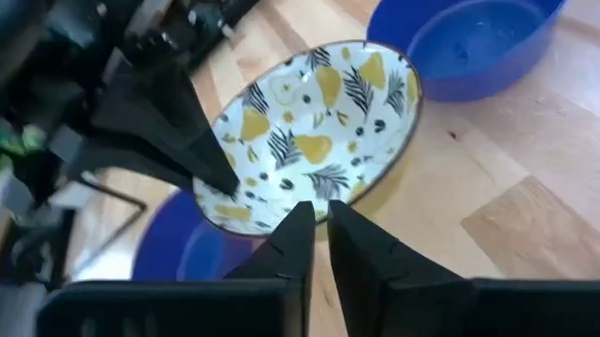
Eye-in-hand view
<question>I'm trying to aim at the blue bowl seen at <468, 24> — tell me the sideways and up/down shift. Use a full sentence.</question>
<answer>Along its own axes, the gripper should go toward the blue bowl seen at <468, 24> by 4.7 in right and 2.7 in up.</answer>
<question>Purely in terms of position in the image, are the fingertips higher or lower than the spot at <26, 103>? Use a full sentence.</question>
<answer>The fingertips are lower in the image.</answer>
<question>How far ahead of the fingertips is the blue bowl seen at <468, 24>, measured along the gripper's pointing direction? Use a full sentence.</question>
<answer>The fingertips would come level with the blue bowl seen at <468, 24> after a forward move of 6.4 in.</answer>
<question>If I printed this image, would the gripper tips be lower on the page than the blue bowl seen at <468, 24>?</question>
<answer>Yes.</answer>
